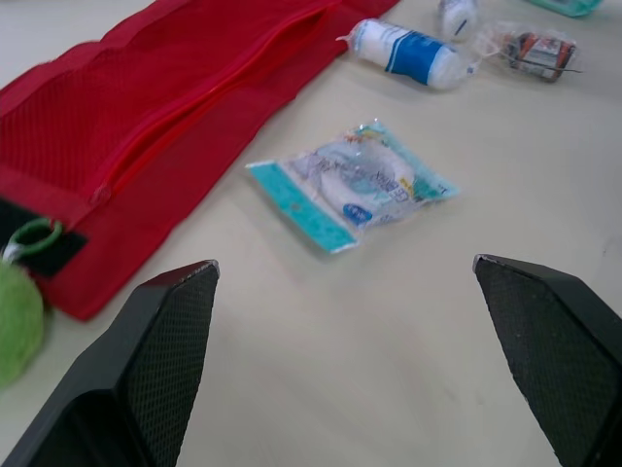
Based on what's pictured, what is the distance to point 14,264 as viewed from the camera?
15.7 cm

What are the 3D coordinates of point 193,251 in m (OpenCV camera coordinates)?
(-0.056, 0.008, 0.178)

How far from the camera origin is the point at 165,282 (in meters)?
0.078

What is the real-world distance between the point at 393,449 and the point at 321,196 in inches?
4.70

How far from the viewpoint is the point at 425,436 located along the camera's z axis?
134 mm

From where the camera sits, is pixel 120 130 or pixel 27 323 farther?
pixel 120 130

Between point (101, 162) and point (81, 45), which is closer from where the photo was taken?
point (101, 162)

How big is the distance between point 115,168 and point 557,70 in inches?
12.30

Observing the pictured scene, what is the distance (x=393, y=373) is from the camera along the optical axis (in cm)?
14.7

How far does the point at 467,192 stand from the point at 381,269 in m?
0.078

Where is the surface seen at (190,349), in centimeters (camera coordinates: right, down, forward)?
(-2.6, 2.4, 8.0)

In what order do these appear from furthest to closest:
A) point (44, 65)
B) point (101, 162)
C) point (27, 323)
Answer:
point (44, 65) → point (101, 162) → point (27, 323)

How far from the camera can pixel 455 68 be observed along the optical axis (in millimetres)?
270

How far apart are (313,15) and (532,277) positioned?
301 mm

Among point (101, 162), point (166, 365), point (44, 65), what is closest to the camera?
point (166, 365)

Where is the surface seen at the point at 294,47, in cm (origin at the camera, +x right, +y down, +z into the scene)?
(-1.5, -14.3, 28.8)

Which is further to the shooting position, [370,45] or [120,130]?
[370,45]

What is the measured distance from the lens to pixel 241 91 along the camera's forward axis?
246 millimetres

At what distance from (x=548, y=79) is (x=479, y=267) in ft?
0.895

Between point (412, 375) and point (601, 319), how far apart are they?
9.3 cm

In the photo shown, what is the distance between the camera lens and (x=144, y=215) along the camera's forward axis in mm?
182

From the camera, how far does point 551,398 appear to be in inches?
2.78

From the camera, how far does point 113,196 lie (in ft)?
0.602
